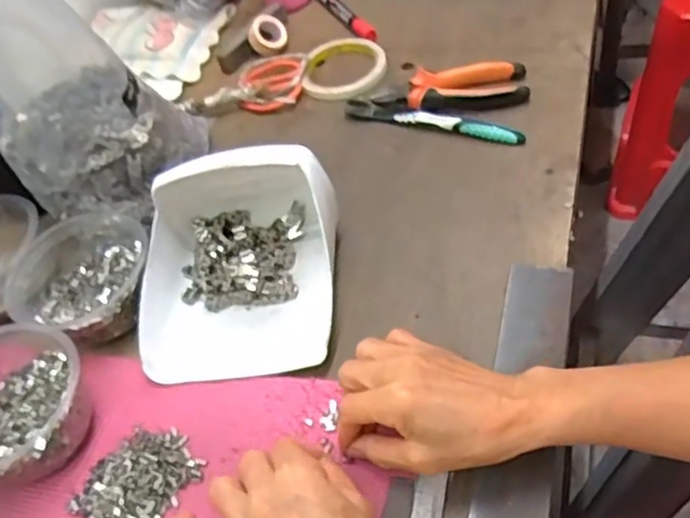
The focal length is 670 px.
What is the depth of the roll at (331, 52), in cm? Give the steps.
Edge pixels: (304, 71), (386, 71)
Actual size ≈ 8.8 cm
Size in the image = 386 − 304 = 82 px
Depth = focal length × actual size ÷ size in the image = 670 × 8.8 ÷ 82 = 71.9 cm
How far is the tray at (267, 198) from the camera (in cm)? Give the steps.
Edge pixels: (237, 148), (237, 378)
Actual size ≈ 18.0 cm
Size in the image = 378 − 148 = 230 px
Depth = focal length × actual size ÷ size in the image = 670 × 18.0 ÷ 230 = 52.4 cm
